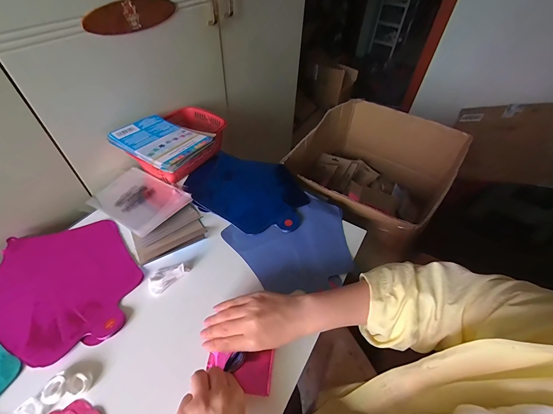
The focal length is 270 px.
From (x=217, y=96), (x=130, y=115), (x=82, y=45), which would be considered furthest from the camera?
(x=217, y=96)

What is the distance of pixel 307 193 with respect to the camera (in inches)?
23.65

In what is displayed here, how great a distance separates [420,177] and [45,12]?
47.99 inches

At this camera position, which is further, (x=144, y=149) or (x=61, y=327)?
(x=144, y=149)

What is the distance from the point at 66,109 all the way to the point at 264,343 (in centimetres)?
69.0

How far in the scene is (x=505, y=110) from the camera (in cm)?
203.9

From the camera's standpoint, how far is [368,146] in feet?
3.473

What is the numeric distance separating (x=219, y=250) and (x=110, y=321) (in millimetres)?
188

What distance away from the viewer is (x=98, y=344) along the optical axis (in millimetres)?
367

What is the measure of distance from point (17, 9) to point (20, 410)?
0.748 m

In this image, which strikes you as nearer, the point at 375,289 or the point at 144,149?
the point at 375,289

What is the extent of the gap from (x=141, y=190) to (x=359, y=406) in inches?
22.01

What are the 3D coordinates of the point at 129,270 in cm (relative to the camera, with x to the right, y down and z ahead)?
(-24.7, 10.7, 44.7)

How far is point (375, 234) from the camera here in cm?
64.1

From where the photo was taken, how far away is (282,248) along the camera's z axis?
49.5cm

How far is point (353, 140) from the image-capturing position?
1.074m

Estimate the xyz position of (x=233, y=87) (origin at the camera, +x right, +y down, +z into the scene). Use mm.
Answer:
(-203, -564, 1252)

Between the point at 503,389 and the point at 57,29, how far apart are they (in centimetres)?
94.2

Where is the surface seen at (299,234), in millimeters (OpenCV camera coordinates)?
(44, 54, 512)

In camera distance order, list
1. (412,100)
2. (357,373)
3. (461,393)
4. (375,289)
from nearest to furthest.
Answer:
1. (461,393)
2. (375,289)
3. (357,373)
4. (412,100)

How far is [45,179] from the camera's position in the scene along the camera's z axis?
1.917 feet

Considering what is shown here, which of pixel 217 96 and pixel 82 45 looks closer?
pixel 82 45

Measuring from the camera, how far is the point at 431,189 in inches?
42.00
